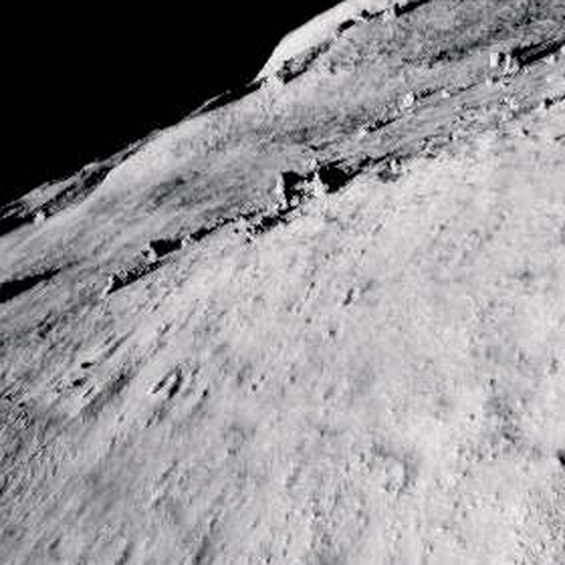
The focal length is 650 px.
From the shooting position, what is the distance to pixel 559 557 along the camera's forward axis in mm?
5991

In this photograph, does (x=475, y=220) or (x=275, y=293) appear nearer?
(x=475, y=220)

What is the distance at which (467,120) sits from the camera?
89.5ft

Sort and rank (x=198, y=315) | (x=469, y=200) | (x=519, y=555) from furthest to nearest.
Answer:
(x=198, y=315), (x=469, y=200), (x=519, y=555)

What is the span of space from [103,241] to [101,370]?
55214 mm

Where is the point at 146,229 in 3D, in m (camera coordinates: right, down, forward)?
(-14.26, -5.24, 67.50)

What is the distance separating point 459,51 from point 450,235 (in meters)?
69.3

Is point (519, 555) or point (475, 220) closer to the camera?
point (519, 555)

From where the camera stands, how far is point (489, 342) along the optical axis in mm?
9986

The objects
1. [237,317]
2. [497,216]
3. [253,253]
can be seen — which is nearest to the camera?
[497,216]

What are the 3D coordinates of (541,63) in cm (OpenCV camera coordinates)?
(1579, -1313, 4189)

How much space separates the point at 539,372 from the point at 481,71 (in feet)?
169

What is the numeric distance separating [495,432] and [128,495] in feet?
25.0

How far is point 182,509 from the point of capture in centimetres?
1082

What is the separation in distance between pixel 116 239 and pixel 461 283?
6437 centimetres

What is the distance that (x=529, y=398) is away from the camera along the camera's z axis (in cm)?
825

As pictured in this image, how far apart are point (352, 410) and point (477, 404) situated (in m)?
2.45

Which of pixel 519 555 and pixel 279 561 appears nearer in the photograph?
pixel 519 555

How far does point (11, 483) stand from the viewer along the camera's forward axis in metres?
16.7

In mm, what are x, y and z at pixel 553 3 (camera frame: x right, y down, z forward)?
(30864, -31404, 79003)

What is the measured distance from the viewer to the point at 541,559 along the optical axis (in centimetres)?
608

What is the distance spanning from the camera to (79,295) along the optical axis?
48349 mm

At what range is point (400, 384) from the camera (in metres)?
10.5
